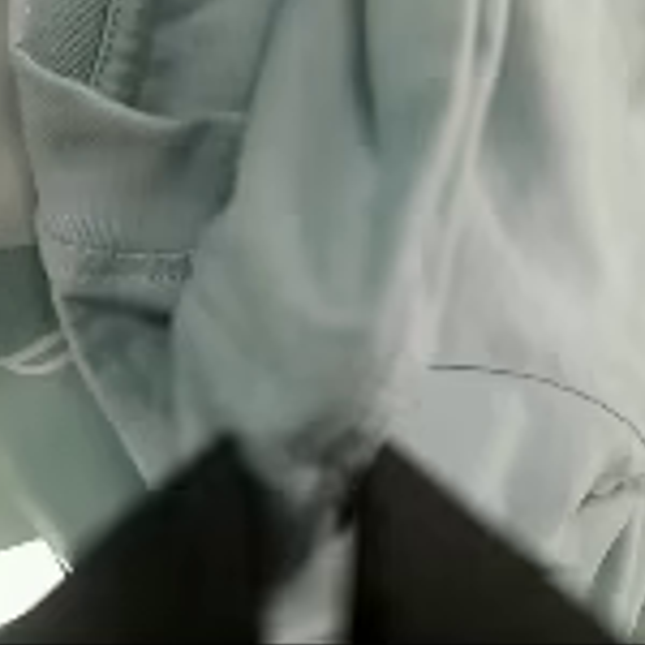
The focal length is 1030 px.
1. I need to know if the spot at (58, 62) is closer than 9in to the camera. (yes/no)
Yes.
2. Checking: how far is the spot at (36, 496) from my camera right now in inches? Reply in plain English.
7.5in.
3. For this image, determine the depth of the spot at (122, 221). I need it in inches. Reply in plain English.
Maybe 7.1in.
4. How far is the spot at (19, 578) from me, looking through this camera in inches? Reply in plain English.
Depth: 7.6in.
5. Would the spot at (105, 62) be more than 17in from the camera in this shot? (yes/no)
No.
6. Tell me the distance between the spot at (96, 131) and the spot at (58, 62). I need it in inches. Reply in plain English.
Around 0.5in, point to point.
